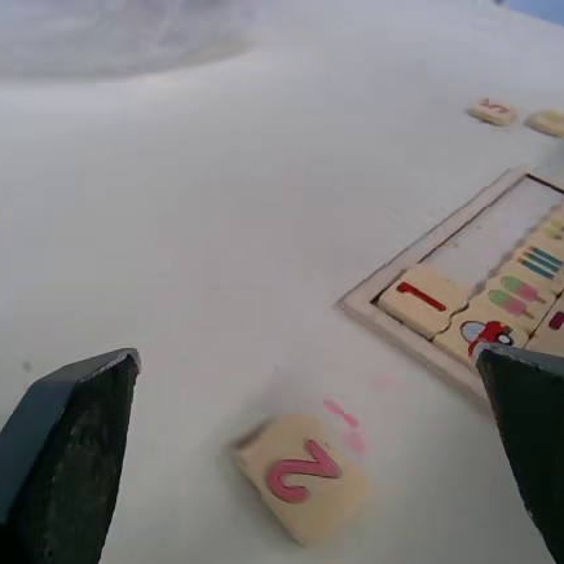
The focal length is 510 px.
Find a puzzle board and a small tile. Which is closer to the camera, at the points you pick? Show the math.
Puzzle board: pixel (538, 268), depth ≈ 24.0 cm
Small tile: pixel (314, 488), depth ≈ 14.9 cm
Comparison: 14.9 < 24.0
Answer: small tile
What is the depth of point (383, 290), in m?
0.217
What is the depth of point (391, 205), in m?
0.270
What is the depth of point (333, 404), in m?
0.173
